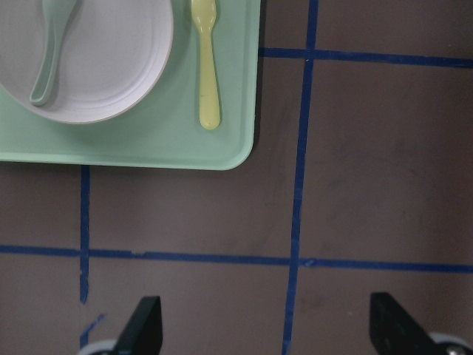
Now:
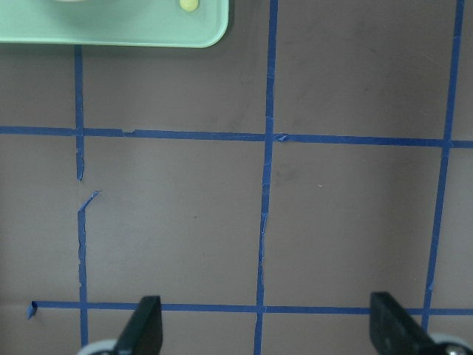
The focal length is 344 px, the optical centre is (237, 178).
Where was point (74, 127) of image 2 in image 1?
[78, 248]
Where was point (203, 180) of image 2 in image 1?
[220, 306]
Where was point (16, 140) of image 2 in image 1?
[15, 260]
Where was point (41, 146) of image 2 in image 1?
[41, 267]
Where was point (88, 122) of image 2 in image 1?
[94, 242]
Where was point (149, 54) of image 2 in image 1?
[164, 172]
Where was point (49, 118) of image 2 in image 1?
[51, 238]
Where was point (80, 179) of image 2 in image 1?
[83, 302]
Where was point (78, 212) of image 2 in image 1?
[80, 337]
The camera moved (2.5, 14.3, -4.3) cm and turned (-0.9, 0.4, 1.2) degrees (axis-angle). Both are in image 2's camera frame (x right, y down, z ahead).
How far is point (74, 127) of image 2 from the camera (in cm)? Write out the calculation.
Match in image 1: (78, 248)
Lens distortion: small
Without the rotation = (78, 248) rotated by (0.9, -0.4, -1.2) degrees = (77, 246)
Disparity in y = 246 - 127 = 119 px
Pixels from centre = 246 - 178 = 68 px
Depth = (focal length * move down - pixels from centre * move ahead) / disparity = (344 * 14.3 - 68 * (-4.3)) / 119 = (4919.2 - (-292.4)) / 119 = 5211.6 / 119 = 43.8 cm
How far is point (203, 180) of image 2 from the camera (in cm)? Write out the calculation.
Match in image 1: (220, 306)
Lens distortion: small
Without the rotation = (220, 306) rotated by (0.9, -0.4, -1.2) degrees = (220, 300)
Disparity in y = 300 - 180 = 120 px
Pixels from centre = 300 - 178 = 122 px
Depth = (focal length * move down - pixels from centre * move ahead) / disparity = (344 * 14.3 - 122 * (-4.3)) / 120 = (4919.2 - (-524.6)) / 120 = 5443.8 / 120 = 45.4 cm
